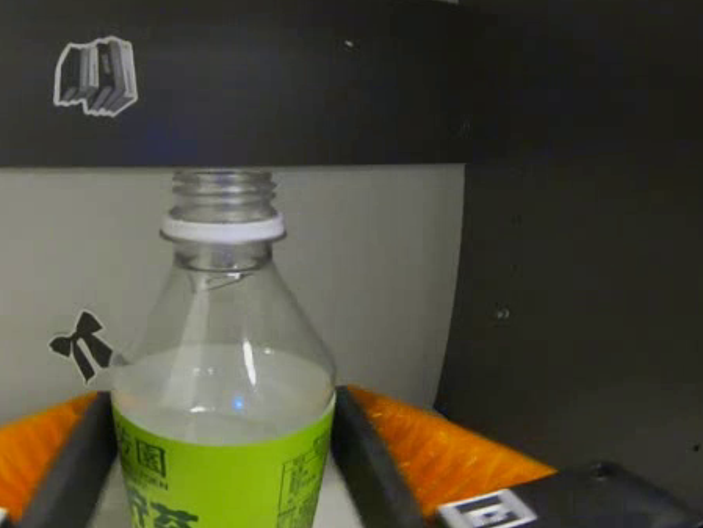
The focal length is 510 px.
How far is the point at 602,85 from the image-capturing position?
0.208 m

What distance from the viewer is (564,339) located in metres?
0.255

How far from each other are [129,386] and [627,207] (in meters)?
0.215

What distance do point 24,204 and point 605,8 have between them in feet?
1.048

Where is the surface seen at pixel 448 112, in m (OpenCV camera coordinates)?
(0.068, -0.110, 0.316)

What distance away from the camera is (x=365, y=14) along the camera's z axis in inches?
10.81

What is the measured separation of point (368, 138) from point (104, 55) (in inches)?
6.50

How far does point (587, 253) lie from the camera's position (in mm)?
236

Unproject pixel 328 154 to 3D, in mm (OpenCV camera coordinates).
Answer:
(-13, -73, 288)

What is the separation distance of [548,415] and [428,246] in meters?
0.150

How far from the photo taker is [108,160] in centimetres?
23.4

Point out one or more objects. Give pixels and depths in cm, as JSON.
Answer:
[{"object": "bottle", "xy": [223, 466], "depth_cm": 11.3}, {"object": "cabinet", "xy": [598, 215], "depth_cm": 22.7}]

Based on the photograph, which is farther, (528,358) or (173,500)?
(528,358)

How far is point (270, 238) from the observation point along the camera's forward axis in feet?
0.412

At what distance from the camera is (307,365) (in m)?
0.129

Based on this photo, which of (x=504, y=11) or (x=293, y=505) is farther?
(x=504, y=11)

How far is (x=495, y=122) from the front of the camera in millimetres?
290

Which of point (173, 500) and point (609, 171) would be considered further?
point (609, 171)
